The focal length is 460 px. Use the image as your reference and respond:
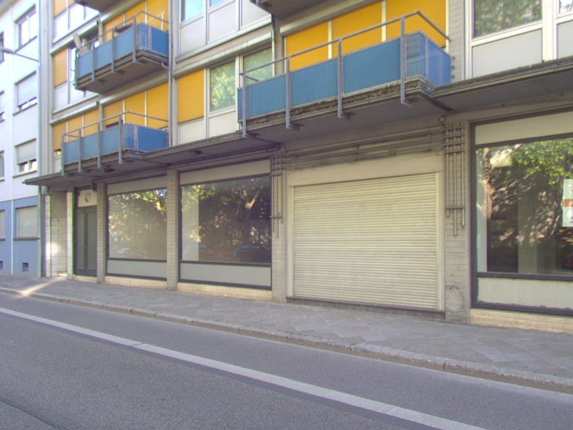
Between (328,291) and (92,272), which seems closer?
(328,291)

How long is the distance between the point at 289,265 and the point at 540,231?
6761 millimetres

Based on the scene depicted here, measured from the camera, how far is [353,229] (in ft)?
31.1

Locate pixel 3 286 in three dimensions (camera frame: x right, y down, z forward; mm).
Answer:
(-10274, 2527, 16158)

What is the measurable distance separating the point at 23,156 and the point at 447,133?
18.7 metres

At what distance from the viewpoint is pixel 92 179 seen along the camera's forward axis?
15731 mm

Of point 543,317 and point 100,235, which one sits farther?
point 100,235

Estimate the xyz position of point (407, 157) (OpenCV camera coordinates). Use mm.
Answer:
(2250, -1037, 8763)

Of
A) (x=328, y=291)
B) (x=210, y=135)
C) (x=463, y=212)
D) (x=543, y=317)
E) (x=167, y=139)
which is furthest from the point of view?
(x=167, y=139)

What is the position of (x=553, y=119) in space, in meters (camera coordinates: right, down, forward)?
(4.06, -1.40, 7.32)

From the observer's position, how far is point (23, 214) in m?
20.0

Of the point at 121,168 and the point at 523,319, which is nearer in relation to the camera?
the point at 523,319

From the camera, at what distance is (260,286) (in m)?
10.9

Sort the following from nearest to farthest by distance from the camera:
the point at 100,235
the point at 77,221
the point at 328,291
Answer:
the point at 328,291, the point at 100,235, the point at 77,221

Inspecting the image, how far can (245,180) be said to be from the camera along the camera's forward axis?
1178 centimetres

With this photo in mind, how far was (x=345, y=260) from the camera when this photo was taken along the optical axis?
9.51m

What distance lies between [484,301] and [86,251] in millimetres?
13373

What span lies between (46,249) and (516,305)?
17.0 m

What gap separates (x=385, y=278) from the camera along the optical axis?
897 cm

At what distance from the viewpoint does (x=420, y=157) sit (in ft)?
28.2

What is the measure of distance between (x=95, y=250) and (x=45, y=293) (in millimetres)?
2627

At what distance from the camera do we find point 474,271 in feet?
26.2

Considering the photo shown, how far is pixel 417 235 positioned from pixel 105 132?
8.98 metres
